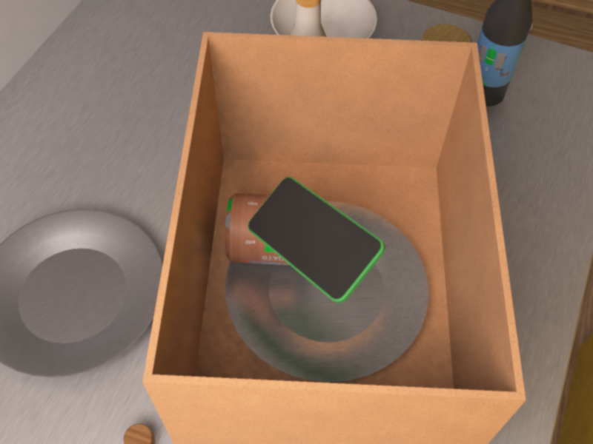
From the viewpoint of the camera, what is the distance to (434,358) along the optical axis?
790mm

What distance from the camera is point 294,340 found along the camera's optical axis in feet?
2.603

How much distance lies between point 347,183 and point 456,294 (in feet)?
0.746

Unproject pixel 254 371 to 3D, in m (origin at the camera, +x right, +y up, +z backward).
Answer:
(-0.047, -0.167, -0.780)

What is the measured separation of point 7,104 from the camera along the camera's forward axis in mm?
997

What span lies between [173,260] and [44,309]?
280mm

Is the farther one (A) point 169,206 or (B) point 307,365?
(A) point 169,206

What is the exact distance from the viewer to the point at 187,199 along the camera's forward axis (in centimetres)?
67.5

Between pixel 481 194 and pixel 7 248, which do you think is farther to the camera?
pixel 7 248

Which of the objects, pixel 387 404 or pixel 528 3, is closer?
pixel 387 404

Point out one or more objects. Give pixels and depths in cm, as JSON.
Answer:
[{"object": "plate", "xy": [75, 291], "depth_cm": 83.1}]

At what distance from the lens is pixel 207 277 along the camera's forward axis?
841 millimetres

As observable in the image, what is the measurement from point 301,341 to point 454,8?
1.588m

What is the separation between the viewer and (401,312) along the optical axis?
0.809 meters

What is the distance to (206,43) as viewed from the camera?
75.5 cm

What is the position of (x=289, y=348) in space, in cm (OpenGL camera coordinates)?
(-0.8, -14.3, -78.3)

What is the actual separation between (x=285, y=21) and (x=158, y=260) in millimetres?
453

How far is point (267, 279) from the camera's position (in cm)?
83.8
